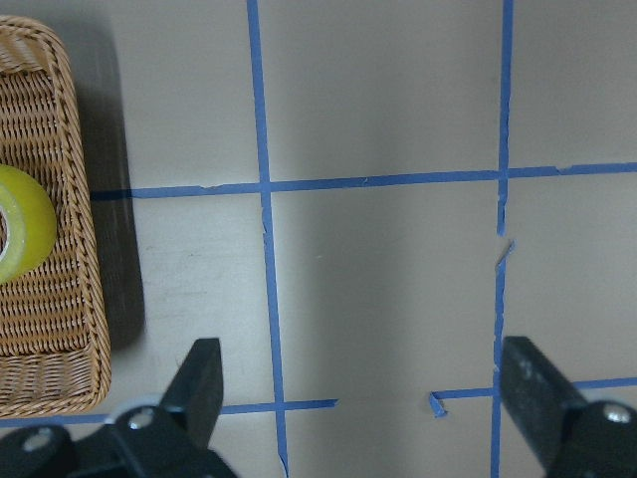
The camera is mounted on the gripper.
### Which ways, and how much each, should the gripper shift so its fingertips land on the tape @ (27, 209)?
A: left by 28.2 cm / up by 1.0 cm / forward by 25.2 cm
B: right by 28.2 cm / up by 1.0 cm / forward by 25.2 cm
A

